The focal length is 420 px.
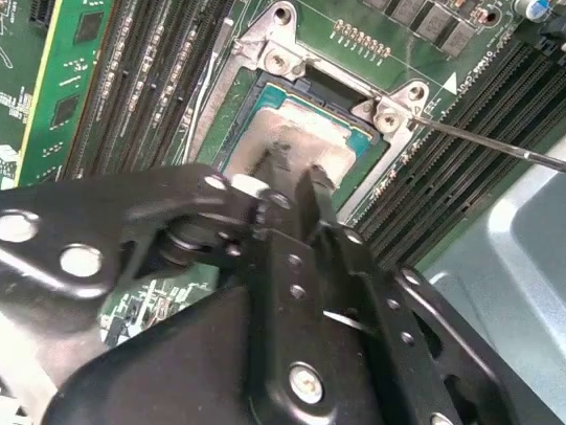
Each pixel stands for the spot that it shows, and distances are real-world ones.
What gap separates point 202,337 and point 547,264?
0.14 m

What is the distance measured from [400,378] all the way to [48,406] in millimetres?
56

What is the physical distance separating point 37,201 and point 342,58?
11.0 cm

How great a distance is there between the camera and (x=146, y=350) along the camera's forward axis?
0.06 meters

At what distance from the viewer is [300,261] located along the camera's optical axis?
9.2cm

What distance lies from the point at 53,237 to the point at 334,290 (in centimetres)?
6.8

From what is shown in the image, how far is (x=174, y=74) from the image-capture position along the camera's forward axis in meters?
0.14

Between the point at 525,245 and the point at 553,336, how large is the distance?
38 millimetres

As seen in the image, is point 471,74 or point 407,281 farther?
point 471,74

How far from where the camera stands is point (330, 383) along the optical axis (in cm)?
6.5

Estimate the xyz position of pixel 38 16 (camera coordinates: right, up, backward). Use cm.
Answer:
(-7.6, 6.1, -12.2)

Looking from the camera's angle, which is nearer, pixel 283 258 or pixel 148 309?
pixel 283 258

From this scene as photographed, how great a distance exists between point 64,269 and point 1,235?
0.036 feet

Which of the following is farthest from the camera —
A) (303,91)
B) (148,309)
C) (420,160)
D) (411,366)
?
(148,309)

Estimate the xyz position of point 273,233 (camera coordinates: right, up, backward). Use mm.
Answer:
(-2, -5, -96)

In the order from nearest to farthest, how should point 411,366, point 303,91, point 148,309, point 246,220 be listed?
1. point 411,366
2. point 246,220
3. point 303,91
4. point 148,309

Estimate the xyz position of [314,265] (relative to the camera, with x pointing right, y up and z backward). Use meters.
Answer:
(0.007, -0.012, -0.094)

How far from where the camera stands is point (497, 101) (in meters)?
0.15

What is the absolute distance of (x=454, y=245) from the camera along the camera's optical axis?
0.20 meters

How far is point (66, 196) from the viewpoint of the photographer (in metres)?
0.08

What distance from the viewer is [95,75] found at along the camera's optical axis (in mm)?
140

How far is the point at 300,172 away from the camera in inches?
6.11

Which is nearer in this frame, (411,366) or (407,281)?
(411,366)
